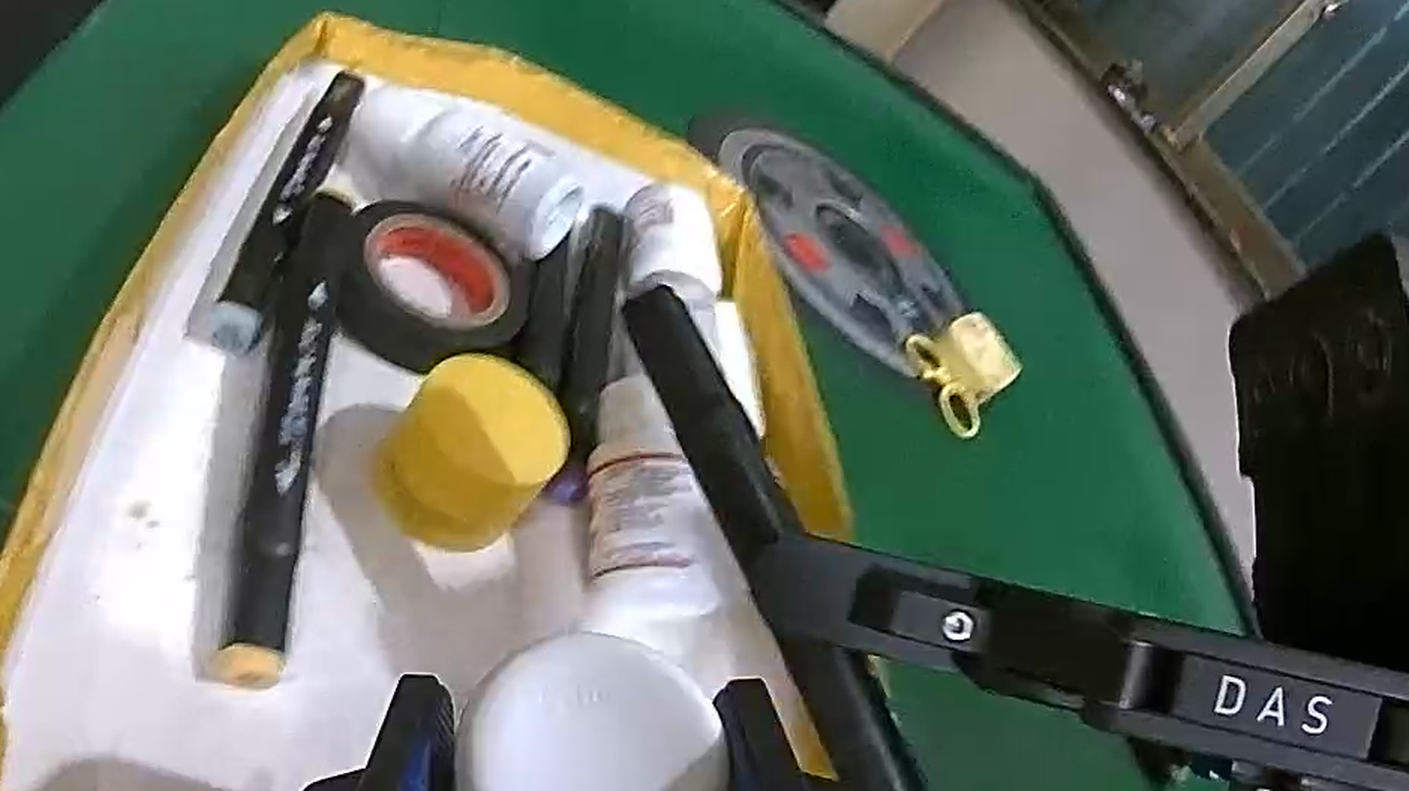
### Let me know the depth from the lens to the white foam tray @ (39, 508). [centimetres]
14.5

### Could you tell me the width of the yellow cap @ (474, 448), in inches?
1.5

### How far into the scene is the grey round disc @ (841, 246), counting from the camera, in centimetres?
48.9

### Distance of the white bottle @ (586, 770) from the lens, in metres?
0.103

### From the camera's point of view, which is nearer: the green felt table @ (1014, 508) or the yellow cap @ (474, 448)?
yellow cap

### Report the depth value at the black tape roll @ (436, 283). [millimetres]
283

